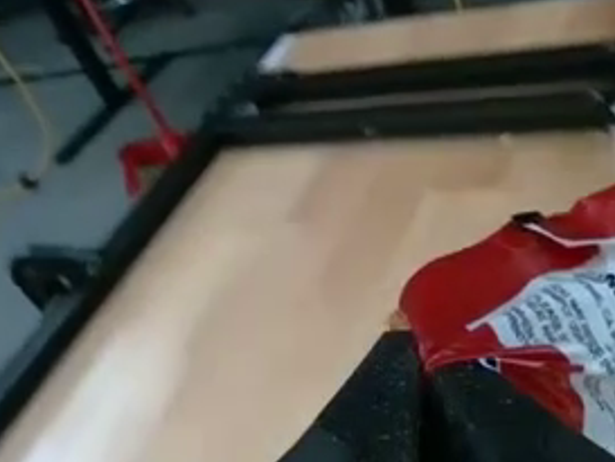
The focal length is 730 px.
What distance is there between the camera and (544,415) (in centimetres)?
7.5

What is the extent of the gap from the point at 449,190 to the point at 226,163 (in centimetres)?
19.8

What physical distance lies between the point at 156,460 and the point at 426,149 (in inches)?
10.02

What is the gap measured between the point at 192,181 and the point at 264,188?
70mm

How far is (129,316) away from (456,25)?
0.339m

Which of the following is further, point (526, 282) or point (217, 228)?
point (217, 228)

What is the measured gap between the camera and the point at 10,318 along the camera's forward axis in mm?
2160

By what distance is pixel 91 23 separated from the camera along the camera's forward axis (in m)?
2.978

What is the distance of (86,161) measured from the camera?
274.1 centimetres

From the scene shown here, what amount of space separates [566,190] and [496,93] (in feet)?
0.324

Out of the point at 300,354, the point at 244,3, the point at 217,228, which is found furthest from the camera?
the point at 244,3

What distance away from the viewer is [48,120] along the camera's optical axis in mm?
3176

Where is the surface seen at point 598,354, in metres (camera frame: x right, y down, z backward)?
(0.041, 0.017, -0.100)

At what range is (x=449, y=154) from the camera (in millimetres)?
466

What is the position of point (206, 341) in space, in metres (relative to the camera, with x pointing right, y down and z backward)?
(-0.058, 0.063, -0.423)

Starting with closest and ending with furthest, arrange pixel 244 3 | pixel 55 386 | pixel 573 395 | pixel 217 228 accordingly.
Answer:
pixel 573 395
pixel 55 386
pixel 217 228
pixel 244 3

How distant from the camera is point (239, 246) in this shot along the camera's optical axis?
18.86 inches

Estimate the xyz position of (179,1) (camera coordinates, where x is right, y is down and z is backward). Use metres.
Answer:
(-0.620, -1.118, -3.572)

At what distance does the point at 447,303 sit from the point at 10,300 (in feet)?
7.621

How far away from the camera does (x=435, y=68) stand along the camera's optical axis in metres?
0.510

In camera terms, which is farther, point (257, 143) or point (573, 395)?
point (257, 143)

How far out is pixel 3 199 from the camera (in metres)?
2.769

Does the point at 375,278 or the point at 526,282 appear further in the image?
the point at 375,278
